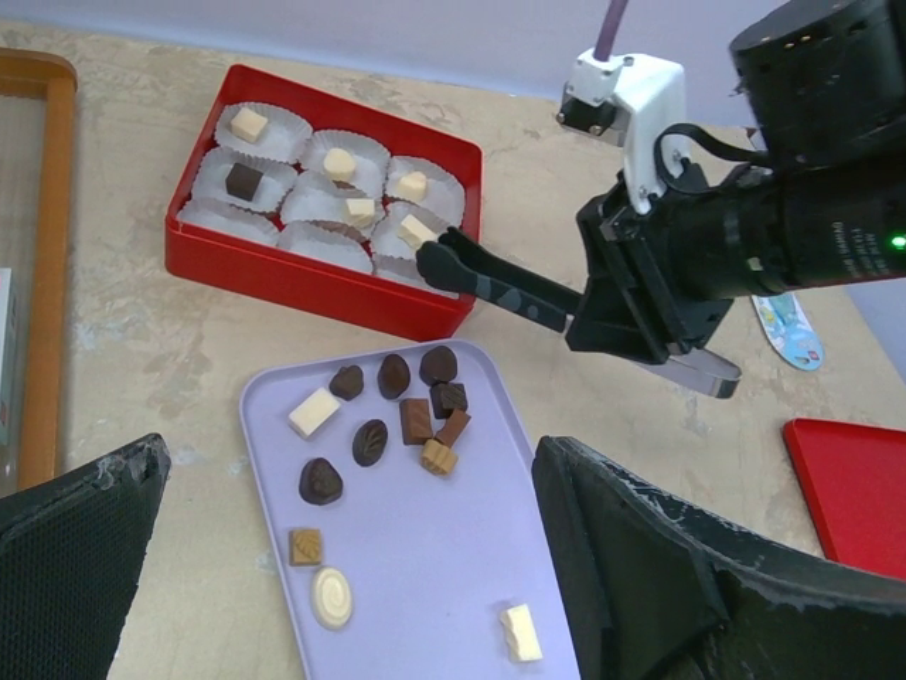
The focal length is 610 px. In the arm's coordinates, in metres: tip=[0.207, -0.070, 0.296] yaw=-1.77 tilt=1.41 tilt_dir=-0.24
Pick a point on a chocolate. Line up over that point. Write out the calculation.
Chocolate: at (322, 488)
Going straight down, the gripper lands at: (248, 624)
Offset right in the image: about 0.037 m
Offset up in the image: about 0.086 m
Image right, in the arm's axes = (cos(yaw), sin(yaw)) = (cos(-1.77), sin(-1.77)) = (-0.198, -0.980)
Image up, in the arm's axes = (-sin(yaw), cos(yaw)) = (0.980, -0.198)
Move = offset right * image right + offset up * image up = 0.037 * (-0.198, -0.980) + 0.086 * (0.980, -0.198) = (0.077, -0.053) m
Goal = tip + move = (0.207, -0.070) + (0.077, -0.053) = (0.284, -0.123) m
Distance to move = sqrt(0.077^2 + (-0.053)^2) = 0.093 m
Lined up before the move (within 0.02 m)? 0.093 >= 0.02, so no
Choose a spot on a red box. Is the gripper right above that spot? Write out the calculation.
Red box: at (247, 268)
Going straight down, the gripper lands at: (248, 624)
Offset right in the image: about -0.038 m
Offset up in the image: about 0.244 m
Image right, in the arm's axes = (cos(yaw), sin(yaw)) = (cos(-1.77), sin(-1.77)) = (-0.198, -0.980)
Image up, in the arm's axes = (-sin(yaw), cos(yaw)) = (0.980, -0.198)
Move = offset right * image right + offset up * image up = -0.038 * (-0.198, -0.980) + 0.244 * (0.980, -0.198) = (0.247, -0.011) m
Goal = tip + move = (0.207, -0.070) + (0.247, -0.011) = (0.454, -0.081) m
Distance to move = sqrt(0.247^2 + (-0.011)^2) = 0.247 m
Lined up (within 0.02 m)? 0.247 >= 0.02, so no
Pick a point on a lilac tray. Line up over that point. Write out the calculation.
Lilac tray: at (433, 541)
Going straight down, the gripper lands at: (248, 624)
Offset right in the image: about 0.123 m
Offset up in the image: about 0.062 m
Image right, in the arm's axes = (cos(yaw), sin(yaw)) = (cos(-1.77), sin(-1.77)) = (-0.198, -0.980)
Image up, in the arm's axes = (-sin(yaw), cos(yaw)) = (0.980, -0.198)
Move = offset right * image right + offset up * image up = 0.123 * (-0.198, -0.980) + 0.062 * (0.980, -0.198) = (0.036, -0.133) m
Goal = tip + move = (0.207, -0.070) + (0.036, -0.133) = (0.243, -0.203) m
Distance to move = sqrt(0.036^2 + (-0.133)^2) = 0.138 m
Lined up before the move (within 0.02 m)? 0.138 >= 0.02, so no
